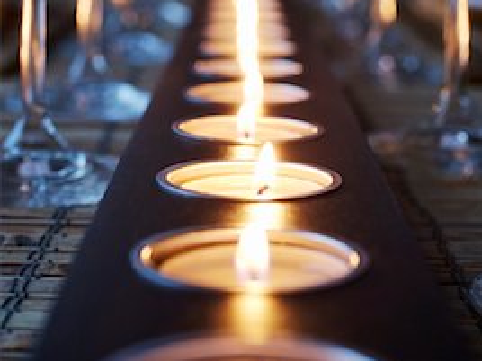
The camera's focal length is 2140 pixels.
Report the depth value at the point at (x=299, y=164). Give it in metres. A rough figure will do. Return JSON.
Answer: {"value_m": 0.51}
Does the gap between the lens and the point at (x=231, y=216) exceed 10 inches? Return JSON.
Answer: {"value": true}
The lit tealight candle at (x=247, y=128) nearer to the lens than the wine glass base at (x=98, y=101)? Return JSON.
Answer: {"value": true}
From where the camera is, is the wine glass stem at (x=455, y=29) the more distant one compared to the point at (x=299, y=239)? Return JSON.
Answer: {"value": true}
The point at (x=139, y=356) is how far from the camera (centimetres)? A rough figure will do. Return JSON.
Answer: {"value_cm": 39}
